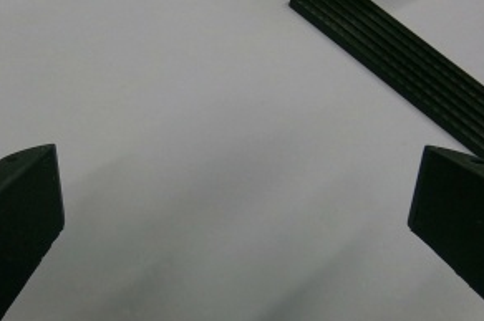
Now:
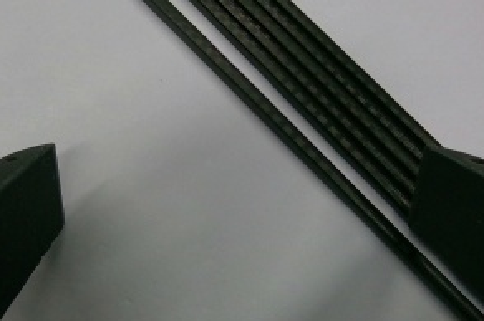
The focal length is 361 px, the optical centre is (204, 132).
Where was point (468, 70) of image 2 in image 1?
out of view
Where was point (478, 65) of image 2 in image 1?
out of view
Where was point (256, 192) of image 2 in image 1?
out of view
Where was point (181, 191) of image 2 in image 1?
hidden
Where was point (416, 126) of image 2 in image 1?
out of view
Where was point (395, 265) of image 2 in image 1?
out of view
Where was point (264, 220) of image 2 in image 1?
out of view
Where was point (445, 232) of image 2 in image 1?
on the gripper
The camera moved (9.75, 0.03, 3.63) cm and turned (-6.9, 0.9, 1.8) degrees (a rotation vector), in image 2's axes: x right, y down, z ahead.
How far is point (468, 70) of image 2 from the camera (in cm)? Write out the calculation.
Same point in image 1: out of view, so can't triangulate
Depth by eye ≈ 12.9 cm
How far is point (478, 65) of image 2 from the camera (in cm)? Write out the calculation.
Same point in image 1: out of view, so can't triangulate
Depth by eye ≈ 13.0 cm
